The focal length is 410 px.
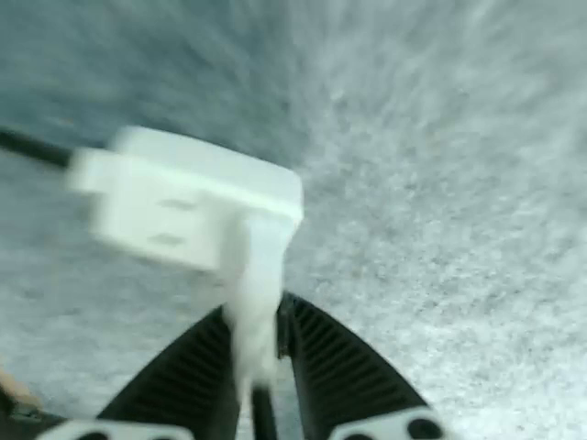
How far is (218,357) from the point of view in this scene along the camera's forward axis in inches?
3.86

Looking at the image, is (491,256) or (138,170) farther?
(491,256)

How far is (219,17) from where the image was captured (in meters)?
0.096

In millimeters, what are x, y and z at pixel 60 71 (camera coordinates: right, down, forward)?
(-59, -36, 101)

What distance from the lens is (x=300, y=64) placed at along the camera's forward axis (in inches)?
4.02

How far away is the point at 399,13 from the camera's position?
96 mm

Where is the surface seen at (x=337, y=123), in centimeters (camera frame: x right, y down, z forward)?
(0.9, -2.6, 11.1)

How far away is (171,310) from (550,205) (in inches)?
5.25

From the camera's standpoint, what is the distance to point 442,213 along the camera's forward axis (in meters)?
0.130

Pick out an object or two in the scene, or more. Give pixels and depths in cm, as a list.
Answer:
- socket block (175, 202): 10.0 cm

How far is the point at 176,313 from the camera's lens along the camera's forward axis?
0.506 ft

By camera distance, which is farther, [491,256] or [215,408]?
[491,256]

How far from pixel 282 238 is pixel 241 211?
0.012 metres

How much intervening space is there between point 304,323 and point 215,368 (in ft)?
0.092

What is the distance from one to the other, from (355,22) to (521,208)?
7.8cm

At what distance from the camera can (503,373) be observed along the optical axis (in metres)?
0.187

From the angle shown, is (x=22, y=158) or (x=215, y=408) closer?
(x=215, y=408)

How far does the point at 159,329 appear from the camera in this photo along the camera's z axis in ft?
0.522
